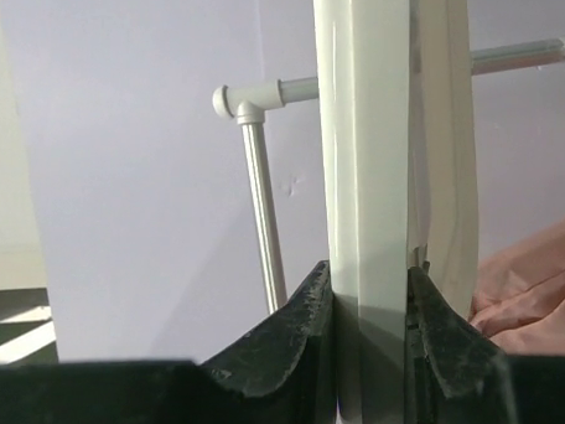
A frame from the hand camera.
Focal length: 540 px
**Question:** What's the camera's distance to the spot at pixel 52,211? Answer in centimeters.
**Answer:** Its depth is about 78.6cm.

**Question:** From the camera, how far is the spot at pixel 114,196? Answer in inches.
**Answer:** About 30.0in.

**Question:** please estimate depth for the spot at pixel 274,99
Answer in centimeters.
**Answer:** 47.9cm.

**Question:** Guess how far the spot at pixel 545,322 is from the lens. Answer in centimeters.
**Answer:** That's 33.3cm.

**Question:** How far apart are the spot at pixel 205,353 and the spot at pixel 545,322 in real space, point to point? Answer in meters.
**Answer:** Somewhere around 0.544m.

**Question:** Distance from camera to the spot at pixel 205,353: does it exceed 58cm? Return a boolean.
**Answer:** true

